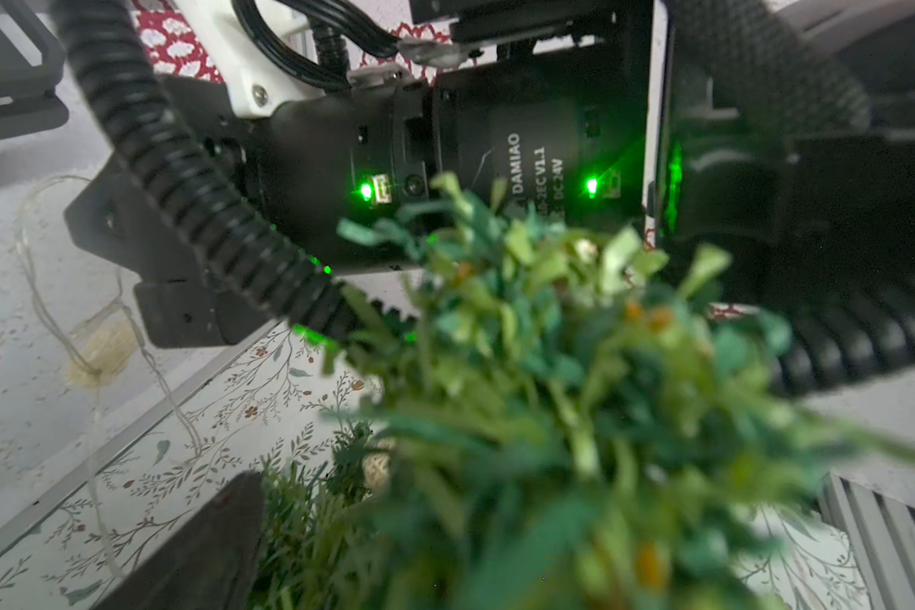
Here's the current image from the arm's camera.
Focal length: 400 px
Q1. In gripper-forward terms, how far away is the black motor housing @ (540, 159) from the tips?
A1. Looks like 2.7 cm.

Q2. Do I correct left or right to get aligned with the black motor housing @ (540, 159)?
A2. Right.

